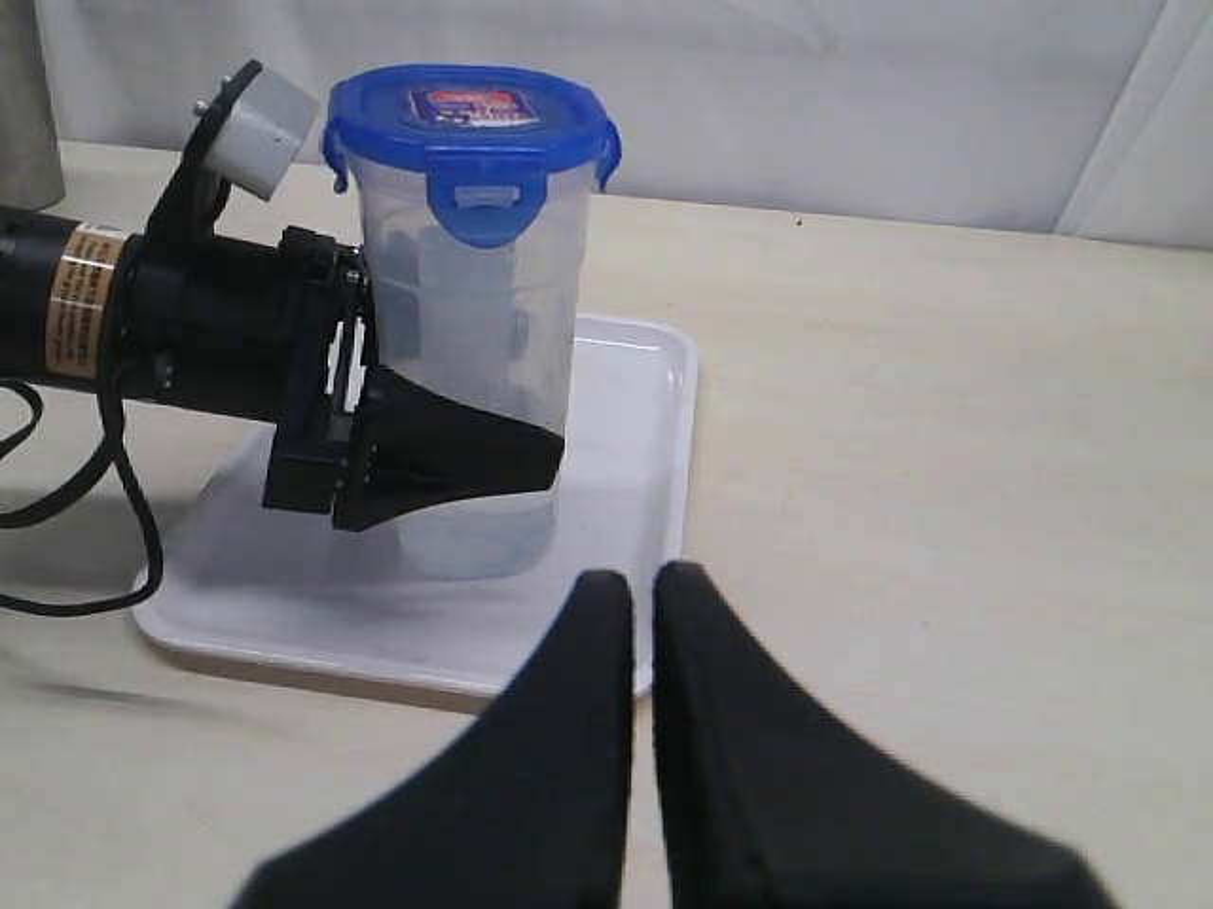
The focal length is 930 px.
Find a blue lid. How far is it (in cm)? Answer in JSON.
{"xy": [457, 124], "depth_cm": 26.6}
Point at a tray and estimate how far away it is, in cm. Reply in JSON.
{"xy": [268, 588], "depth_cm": 36.5}
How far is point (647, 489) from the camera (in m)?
0.433
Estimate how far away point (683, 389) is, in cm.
49.4
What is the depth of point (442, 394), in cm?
31.3
